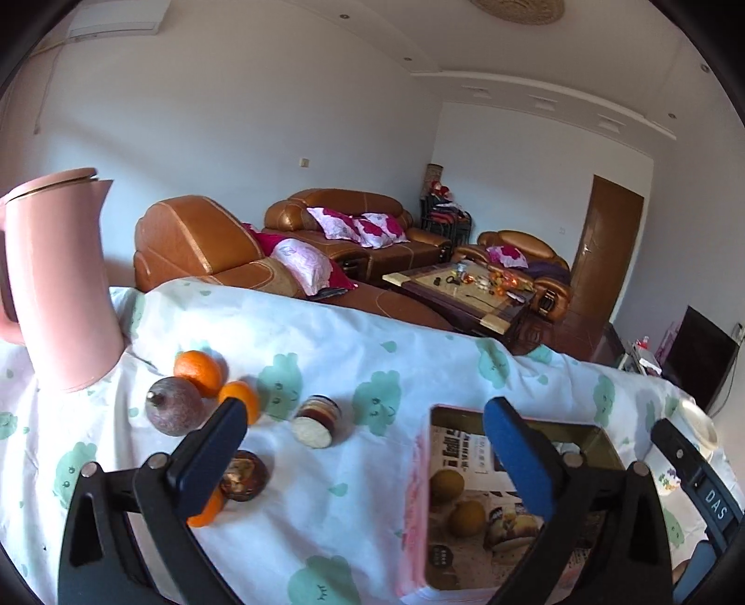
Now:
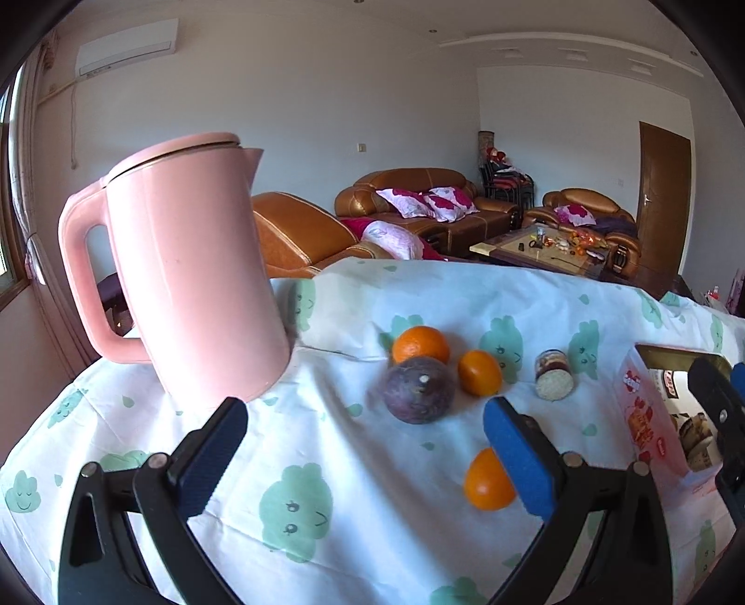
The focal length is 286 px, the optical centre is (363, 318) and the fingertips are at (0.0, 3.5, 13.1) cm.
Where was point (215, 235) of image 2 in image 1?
[61, 257]
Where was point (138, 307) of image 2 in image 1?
[17, 303]
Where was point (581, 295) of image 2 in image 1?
[387, 342]
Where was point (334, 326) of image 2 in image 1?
[152, 339]
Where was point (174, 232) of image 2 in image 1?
[38, 251]
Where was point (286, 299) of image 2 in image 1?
[129, 309]
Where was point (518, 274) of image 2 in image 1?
[318, 312]
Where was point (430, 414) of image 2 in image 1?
[169, 428]
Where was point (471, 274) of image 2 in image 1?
[269, 307]
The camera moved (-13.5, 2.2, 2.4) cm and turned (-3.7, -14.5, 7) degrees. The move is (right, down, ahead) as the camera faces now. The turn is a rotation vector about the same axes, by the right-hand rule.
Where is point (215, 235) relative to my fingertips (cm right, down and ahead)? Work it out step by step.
Match in image 1: (61, 257)
Lens distortion: significant, but it mostly cancels in the depth
Corrected for the turn = (61, 257) rotated by (3.7, 14.5, -7) degrees = (177, 278)
Disparity in y = 278 - 235 = 43 px
Pixels from centre = 278 - 318 = -40 px
Depth = (focal length * move down - pixels from centre * move ahead) / disparity = (286 * 2.2 - (-40) * 2.4) / 43 = (629.2 - (-96)) / 43 = 725.2 / 43 = 16.9 cm
Right of the camera ~ -10.1 cm
Down from the camera ~ -5.6 cm
Offset = (right, down, depth) - fingertips = (-10.1, -5.6, 16.9) - (0.0, 3.5, 13.1) = (-10.1, -9.1, 3.8) cm
Between the fingers? no
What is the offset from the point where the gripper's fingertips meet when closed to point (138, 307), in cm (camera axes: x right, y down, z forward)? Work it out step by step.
Match in image 1: (17, 303)
Lens distortion: too large to triangulate
Depth by eye ~ 17.2 cm
Right of the camera ~ -17.7 cm
Down from the camera ~ -0.9 cm
Offset = (right, down, depth) - fingertips = (-17.7, -0.9, 17.2) - (0.0, 3.5, 13.1) = (-17.7, -4.4, 4.1) cm
Between the fingers? no
